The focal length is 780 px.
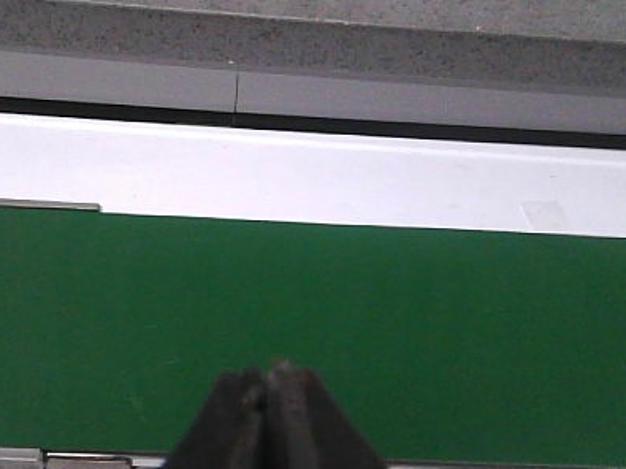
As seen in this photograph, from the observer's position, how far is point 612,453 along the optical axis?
0.335m

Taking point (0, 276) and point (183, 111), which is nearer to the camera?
point (0, 276)

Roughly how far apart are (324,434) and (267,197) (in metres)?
0.460

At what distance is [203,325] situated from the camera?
0.362 metres

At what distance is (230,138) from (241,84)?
42 mm

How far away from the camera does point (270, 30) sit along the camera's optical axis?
55.9 centimetres

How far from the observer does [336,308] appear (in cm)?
38.1

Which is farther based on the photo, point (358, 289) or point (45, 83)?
point (45, 83)

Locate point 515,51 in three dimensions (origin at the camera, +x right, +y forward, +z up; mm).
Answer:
(146, 580, 133)

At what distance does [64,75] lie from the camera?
58.0cm

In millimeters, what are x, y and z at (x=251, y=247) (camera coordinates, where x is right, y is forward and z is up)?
(-32, 406, -7)

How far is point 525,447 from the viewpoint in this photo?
33.2 centimetres

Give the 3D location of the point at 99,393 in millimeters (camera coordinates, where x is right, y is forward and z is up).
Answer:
(-91, 325, -68)

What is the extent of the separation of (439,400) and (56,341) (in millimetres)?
173

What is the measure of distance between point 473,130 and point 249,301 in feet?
1.072

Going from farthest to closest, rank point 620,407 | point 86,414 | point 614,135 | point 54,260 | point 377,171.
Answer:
point 614,135 → point 377,171 → point 54,260 → point 620,407 → point 86,414

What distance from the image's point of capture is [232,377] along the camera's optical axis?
111 millimetres

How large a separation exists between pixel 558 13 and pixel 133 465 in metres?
0.471

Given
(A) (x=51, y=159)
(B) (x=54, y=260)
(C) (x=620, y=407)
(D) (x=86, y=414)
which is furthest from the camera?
(A) (x=51, y=159)

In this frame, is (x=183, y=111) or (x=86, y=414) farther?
(x=183, y=111)

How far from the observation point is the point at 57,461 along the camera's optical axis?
0.301 m

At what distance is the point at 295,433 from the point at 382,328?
281 millimetres

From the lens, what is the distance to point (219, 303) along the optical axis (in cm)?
37.3
